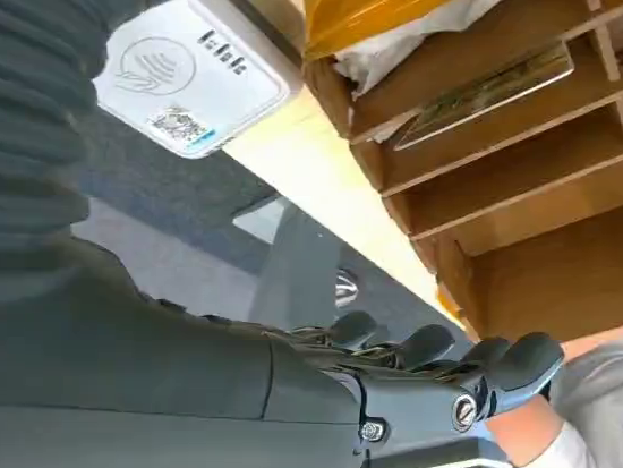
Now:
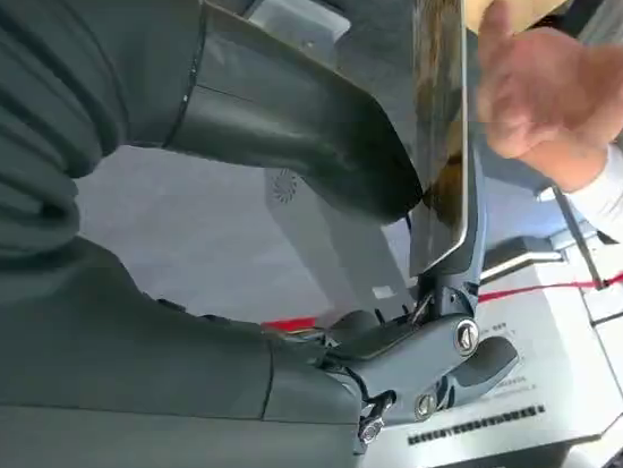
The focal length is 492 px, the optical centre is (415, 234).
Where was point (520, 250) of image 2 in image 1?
[470, 454]
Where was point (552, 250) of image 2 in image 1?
[504, 459]
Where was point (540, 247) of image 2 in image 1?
[493, 452]
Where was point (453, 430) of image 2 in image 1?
out of view
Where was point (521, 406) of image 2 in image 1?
out of view
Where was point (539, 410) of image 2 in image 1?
out of view
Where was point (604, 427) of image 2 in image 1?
out of view
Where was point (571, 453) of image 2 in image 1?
out of view
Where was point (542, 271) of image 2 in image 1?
out of view
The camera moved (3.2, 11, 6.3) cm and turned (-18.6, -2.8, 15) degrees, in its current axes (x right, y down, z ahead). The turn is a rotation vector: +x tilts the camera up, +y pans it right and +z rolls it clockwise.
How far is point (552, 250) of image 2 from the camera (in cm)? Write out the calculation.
In image 1: (504, 459)
Lens distortion: small
With the camera's turn undone = (504, 459) rotated by (18.6, 2.8, -15) degrees = (553, 258)
Shift in y = 258 - 250 = 8 px, too small to triangulate
Depth by eye ≈ 567.4 cm
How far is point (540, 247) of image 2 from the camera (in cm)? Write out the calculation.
In image 1: (493, 452)
Lens distortion: small
With the camera's turn undone = (493, 452) rotated by (18.6, 2.8, -15) degrees = (541, 255)
Shift in y = 255 - 247 = 8 px, too small to triangulate
Depth by eye ≈ 562.3 cm
